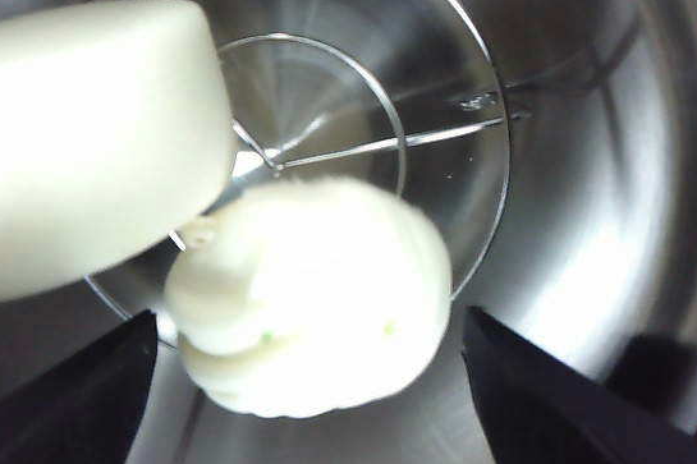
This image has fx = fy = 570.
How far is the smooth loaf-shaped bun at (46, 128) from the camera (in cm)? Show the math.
Real span ≈ 4.5 cm
Opposite edges: (22, 16), (80, 278)
Span in the image = √((80 - 22)² + (278 - 16)²) = 268 px
Distance = focal length · real span / span in the image = 570 · 4.5 / 268 = 9.6 cm
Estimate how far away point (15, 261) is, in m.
0.087
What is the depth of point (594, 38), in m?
0.136
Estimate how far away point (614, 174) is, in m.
0.137
